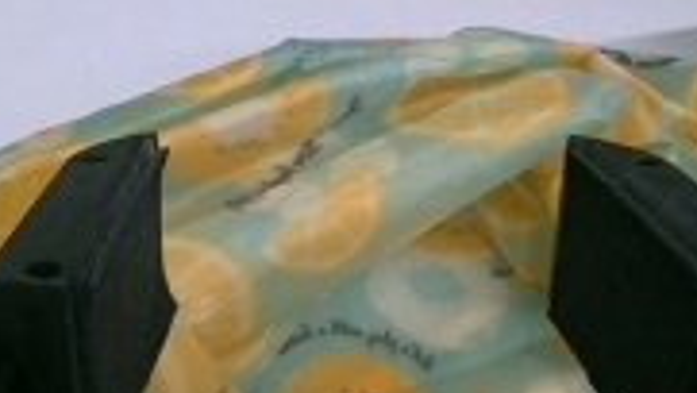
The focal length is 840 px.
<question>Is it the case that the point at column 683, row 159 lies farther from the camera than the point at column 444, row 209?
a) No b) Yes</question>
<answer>b</answer>
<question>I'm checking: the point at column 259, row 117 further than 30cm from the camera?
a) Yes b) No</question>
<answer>b</answer>
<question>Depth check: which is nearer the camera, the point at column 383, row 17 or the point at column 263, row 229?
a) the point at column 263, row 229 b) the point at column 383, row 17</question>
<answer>a</answer>
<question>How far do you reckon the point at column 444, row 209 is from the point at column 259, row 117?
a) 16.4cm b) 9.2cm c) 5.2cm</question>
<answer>c</answer>
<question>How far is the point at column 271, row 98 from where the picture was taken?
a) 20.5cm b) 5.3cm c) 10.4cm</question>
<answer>a</answer>
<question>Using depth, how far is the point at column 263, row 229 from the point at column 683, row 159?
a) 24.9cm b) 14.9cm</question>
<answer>b</answer>
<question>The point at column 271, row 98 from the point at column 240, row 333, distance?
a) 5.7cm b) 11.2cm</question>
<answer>a</answer>
